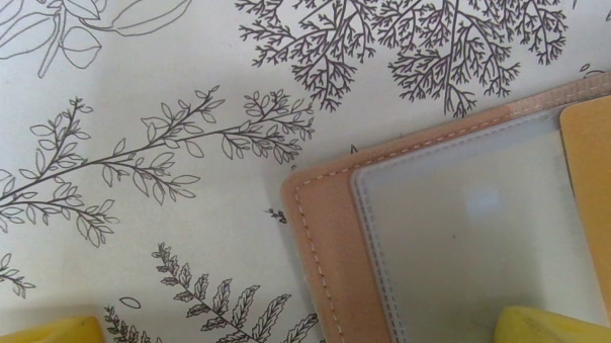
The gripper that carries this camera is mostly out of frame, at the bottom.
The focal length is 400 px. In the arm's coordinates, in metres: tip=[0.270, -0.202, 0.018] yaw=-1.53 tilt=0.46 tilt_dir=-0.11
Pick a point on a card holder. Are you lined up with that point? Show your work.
Card holder: pixel (333, 278)
Where the gripper would land: (296, 325)
Offset right in the image ≈ 0.009 m
Offset up in the image ≈ 0.012 m
Image right, in the arm's axes = (cos(yaw), sin(yaw)) = (cos(-1.53), sin(-1.53)) = (0.041, -0.999)
Image up, in the arm's axes = (-sin(yaw), cos(yaw)) = (0.999, 0.041)
Move = offset right · image right + offset up · image up = 0.009 · (0.041, -0.999) + 0.012 · (0.999, 0.041) = (0.012, -0.008) m
Target = tip + move = (0.270, -0.202) + (0.012, -0.008) = (0.282, -0.210) m
Distance to move = √(0.012² + (-0.008)²) = 0.014 m
Lined up (within 0.02 m)? 0.014 < 0.02, so yes
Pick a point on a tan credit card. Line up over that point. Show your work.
Tan credit card: pixel (586, 177)
Where the gripper would land: (296, 325)
Offset right in the image ≈ 0.074 m
Offset up in the image ≈ 0.036 m
Image right, in the arm's axes = (cos(yaw), sin(yaw)) = (cos(-1.53), sin(-1.53)) = (0.041, -0.999)
Image up, in the arm's axes = (-sin(yaw), cos(yaw)) = (0.999, 0.041)
Move = offset right · image right + offset up · image up = 0.074 · (0.041, -0.999) + 0.036 · (0.999, 0.041) = (0.039, -0.072) m
Target = tip + move = (0.270, -0.202) + (0.039, -0.072) = (0.309, -0.274) m
Distance to move = √(0.039² + (-0.072)²) = 0.082 m
Lined up before the move (within 0.02 m)? 0.082 ≥ 0.02, so no
